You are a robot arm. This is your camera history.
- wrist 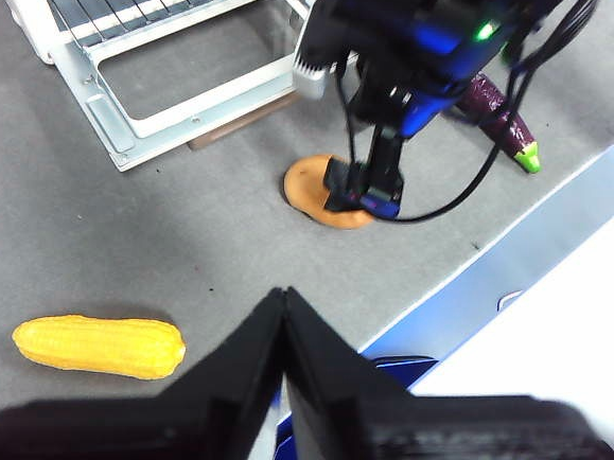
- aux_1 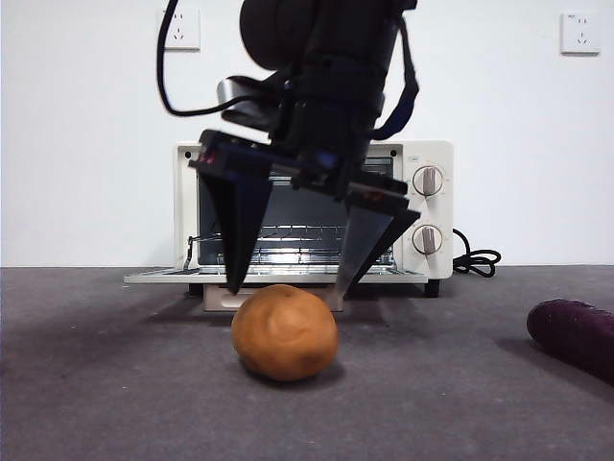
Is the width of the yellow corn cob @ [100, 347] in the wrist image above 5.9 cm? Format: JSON {"estimate": false}
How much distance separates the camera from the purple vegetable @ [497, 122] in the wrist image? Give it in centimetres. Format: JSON {"estimate_cm": 53.6}
